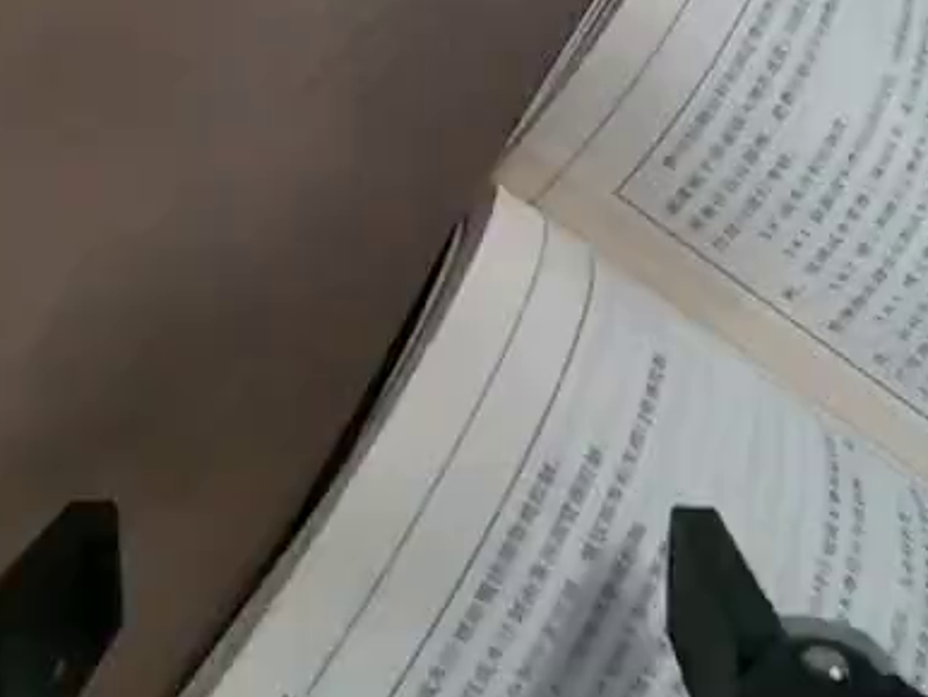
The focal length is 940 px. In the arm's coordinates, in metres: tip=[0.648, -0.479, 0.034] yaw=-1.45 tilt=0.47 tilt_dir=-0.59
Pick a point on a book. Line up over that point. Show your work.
Book: pixel (837, 253)
Spot straight below the gripper: (399, 519)
Gap right in the image ~ 0.100 m
Gap up in the image ~ 0.052 m
Image right, in the arm's axes = (cos(yaw), sin(yaw)) = (cos(-1.45), sin(-1.45)) = (0.121, -0.993)
Image up, in the arm's axes = (-sin(yaw), cos(yaw)) = (0.993, 0.121)
Move = gap right * image right + gap up * image up = 0.100 * (0.121, -0.993) + 0.052 * (0.993, 0.121) = (0.064, -0.093) m
New position = tip + move = (0.648, -0.479) + (0.064, -0.093) = (0.712, -0.572) m
Distance to move = sqrt(0.064**2 + (-0.093)**2) = 0.113 m
Already lined up (within 0.02 m)? 0.113 >= 0.02, so no
